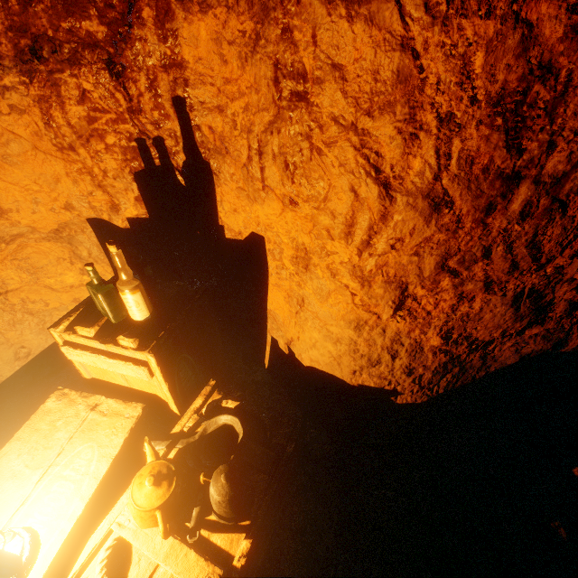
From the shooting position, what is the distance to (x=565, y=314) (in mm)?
1823

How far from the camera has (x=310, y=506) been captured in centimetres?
178

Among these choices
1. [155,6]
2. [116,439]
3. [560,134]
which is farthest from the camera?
[116,439]

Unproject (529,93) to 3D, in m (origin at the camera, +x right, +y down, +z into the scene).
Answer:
(0.89, -0.72, 1.07)

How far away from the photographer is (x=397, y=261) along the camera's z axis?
1532 mm

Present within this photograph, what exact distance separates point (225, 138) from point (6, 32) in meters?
1.12

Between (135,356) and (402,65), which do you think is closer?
(402,65)

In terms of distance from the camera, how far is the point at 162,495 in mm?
1263

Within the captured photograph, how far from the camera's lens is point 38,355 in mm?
2488

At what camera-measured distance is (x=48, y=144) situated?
67.6 inches

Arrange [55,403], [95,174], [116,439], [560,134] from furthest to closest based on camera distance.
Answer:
[95,174] → [55,403] → [116,439] → [560,134]

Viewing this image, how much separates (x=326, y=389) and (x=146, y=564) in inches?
49.3

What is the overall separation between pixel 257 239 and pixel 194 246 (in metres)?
0.55

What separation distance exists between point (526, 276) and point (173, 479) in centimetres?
209

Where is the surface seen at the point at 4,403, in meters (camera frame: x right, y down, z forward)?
(-2.34, 0.94, 2.38)

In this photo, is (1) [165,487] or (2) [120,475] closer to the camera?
(1) [165,487]

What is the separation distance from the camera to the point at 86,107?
159cm

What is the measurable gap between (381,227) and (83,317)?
1.74 m

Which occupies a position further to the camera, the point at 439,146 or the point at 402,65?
the point at 439,146

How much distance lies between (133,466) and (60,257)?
1.75 metres

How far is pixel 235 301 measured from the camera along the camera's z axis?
238 centimetres

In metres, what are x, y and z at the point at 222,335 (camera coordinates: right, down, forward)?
(-0.61, 0.43, 2.67)

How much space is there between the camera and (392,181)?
128 cm
